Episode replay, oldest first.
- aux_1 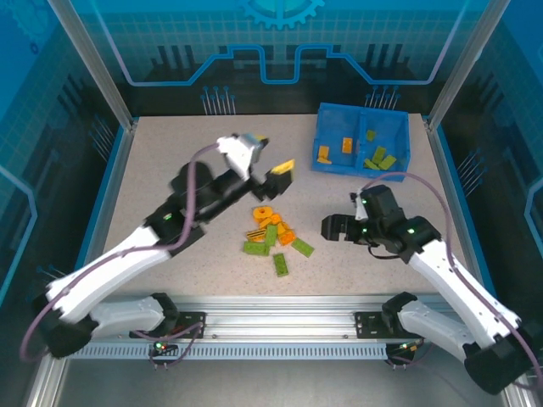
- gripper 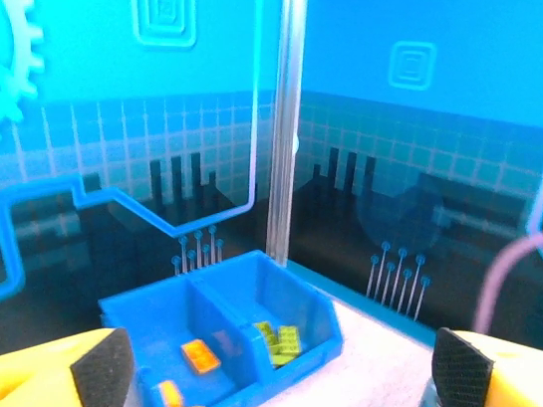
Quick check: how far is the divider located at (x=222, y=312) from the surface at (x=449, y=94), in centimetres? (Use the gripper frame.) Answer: 50.6
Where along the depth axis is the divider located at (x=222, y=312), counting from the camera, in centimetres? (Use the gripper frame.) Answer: 59.0
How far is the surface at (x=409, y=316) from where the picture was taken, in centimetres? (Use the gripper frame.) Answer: 78.7
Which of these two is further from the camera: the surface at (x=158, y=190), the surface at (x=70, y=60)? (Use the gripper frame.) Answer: surface at (x=158, y=190)
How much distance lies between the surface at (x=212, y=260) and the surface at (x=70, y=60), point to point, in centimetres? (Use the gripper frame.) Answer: 48.1
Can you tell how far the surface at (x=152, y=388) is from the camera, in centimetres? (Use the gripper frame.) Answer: 45.7
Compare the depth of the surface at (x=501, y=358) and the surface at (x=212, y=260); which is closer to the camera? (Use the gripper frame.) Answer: surface at (x=501, y=358)
